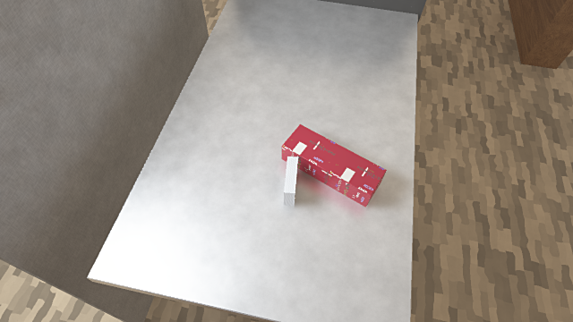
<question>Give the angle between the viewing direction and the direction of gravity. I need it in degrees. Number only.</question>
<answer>33</answer>
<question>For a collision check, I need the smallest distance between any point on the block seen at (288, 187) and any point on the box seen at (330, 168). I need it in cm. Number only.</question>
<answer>0.8</answer>
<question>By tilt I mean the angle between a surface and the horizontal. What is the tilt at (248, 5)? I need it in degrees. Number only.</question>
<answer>0</answer>
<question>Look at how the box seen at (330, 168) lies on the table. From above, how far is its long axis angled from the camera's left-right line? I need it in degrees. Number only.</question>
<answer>34</answer>
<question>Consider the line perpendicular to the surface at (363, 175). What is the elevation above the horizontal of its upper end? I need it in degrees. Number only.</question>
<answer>90</answer>
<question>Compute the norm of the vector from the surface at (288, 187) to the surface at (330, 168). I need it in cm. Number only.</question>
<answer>11.0</answer>
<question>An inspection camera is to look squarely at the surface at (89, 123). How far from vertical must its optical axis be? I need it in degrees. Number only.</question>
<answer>90</answer>
